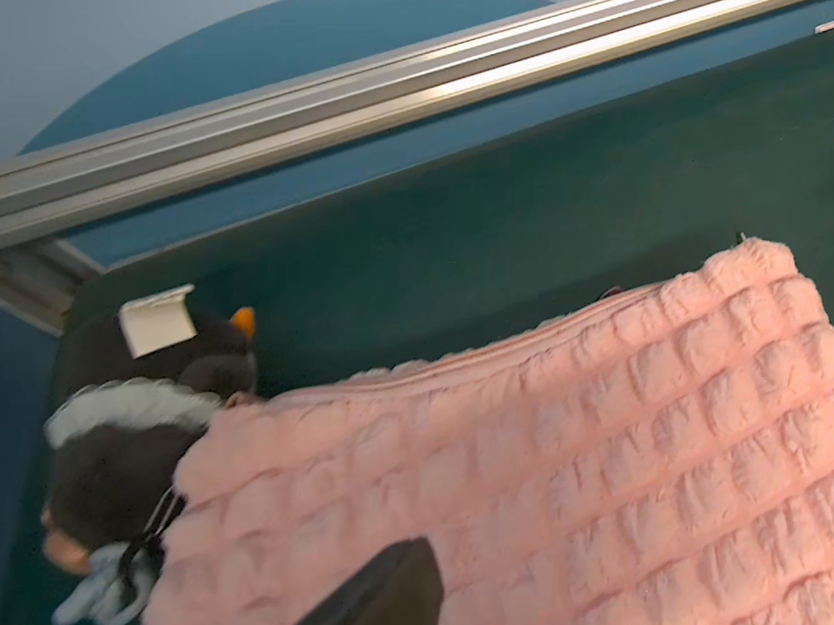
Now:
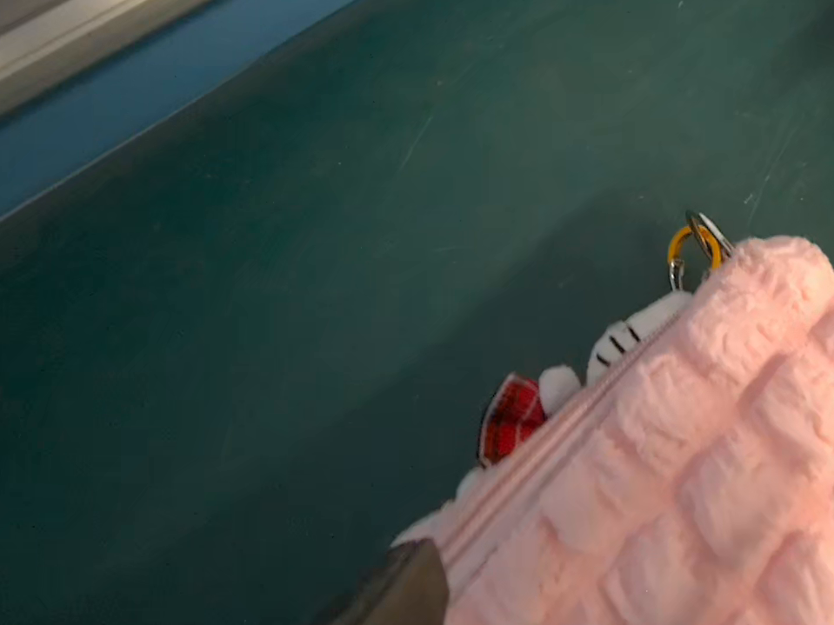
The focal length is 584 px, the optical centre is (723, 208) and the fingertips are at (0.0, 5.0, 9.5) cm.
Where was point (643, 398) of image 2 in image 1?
[675, 286]
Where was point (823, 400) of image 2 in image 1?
[760, 308]
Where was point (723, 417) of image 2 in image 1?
[711, 307]
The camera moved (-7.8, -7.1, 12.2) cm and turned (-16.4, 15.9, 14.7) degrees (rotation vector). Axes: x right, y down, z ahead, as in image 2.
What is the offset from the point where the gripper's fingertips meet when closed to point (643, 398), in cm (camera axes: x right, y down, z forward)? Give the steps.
In image 1: (675, 286)
Lens distortion: small
Corrected for the turn = (675, 286) rotated by (16.4, -15.9, -14.7) degrees = (505, 150)
Shift in y = 150 − 398 = -248 px
Pixels from centre = 150 − 208 = -58 px
Depth = (focal length × move down − pixels from centre × move ahead) ÷ shift = (584 × (-7.1) − (-58) × 12.2) ÷ (-248) = (-4146.4 − (-707.6)) ÷ (-248) = -3438.8 ÷ (-248) = 13.9 cm
Right of the camera ≈ -1.9 cm
Down from the camera ≈ 4.2 cm
Offset = (right, down, depth) − fingertips = (-1.9, 4.2, 13.9) − (0.0, 5.0, 9.5) = (-1.9, -0.8, 4.4) cm
If I closed now, would that point be between the fingertips? no
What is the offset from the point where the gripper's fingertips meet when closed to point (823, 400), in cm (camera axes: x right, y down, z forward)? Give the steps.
In image 1: (760, 308)
Lens distortion: small
Corrected for the turn = (760, 308) rotated by (16.4, -15.9, -14.7) degrees = (600, 149)
Shift in y = 149 − 400 = -251 px
Pixels from centre = 149 − 208 = -59 px
Depth = (focal length × move down − pixels from centre × move ahead) ÷ shift = (584 × (-7.1) − (-59) × 12.2) ÷ (-251) = (-4146.4 − (-719.8)) ÷ (-251) = -3426.6 ÷ (-251) = 13.7 cm
Right of the camera ≈ 2.3 cm
Down from the camera ≈ 4.2 cm
Offset = (right, down, depth) − fingertips = (2.3, 4.2, 13.7) − (0.0, 5.0, 9.5) = (2.3, -0.8, 4.2) cm
If I closed now, would that point be between the fingertips? no
